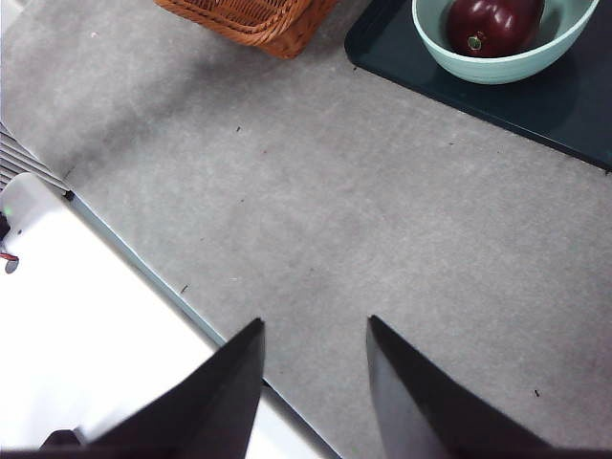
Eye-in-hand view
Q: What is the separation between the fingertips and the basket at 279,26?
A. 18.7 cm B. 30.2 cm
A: B.
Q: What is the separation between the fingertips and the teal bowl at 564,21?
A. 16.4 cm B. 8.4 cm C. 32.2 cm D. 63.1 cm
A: C.
